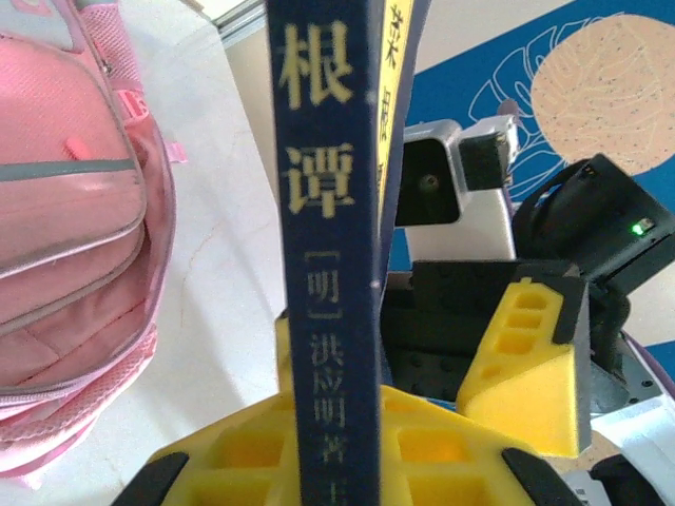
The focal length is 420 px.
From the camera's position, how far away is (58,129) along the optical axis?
0.951ft

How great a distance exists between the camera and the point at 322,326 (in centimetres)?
4.7

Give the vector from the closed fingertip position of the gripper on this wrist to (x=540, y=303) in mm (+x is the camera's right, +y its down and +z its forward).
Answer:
(69, -17, 50)

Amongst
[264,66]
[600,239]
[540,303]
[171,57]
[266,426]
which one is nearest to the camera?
[266,426]

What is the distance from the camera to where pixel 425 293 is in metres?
0.197

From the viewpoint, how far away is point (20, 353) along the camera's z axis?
0.766 ft

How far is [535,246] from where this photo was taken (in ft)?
0.773

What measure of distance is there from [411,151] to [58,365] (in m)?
0.238

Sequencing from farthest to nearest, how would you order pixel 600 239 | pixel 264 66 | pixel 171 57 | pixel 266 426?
pixel 264 66, pixel 171 57, pixel 600 239, pixel 266 426

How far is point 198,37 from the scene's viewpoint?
0.670m

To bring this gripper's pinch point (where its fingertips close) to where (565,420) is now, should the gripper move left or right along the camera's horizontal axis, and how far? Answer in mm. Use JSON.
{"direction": "right", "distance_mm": 64}

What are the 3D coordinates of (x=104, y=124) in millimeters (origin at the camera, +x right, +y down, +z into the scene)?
(-187, -102, 330)

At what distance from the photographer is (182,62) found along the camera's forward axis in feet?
1.966

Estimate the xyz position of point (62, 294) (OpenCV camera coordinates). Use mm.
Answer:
(-171, 26, 256)

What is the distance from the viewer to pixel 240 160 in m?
0.664

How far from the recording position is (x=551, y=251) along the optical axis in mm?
230

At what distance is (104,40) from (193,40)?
302mm

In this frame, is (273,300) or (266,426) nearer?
(266,426)

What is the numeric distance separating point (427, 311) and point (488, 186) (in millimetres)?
64

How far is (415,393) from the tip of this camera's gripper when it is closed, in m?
0.123

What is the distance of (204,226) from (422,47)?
0.480m

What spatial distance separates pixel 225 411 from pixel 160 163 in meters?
0.265

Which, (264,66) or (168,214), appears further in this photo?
(264,66)

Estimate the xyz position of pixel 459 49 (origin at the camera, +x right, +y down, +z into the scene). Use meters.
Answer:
(0.201, -0.338, 0.684)

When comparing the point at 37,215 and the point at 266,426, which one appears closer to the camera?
the point at 266,426

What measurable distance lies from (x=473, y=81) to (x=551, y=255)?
1.785 feet

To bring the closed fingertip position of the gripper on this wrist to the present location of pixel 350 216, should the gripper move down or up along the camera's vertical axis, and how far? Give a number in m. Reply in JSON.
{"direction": "up", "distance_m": 0.039}
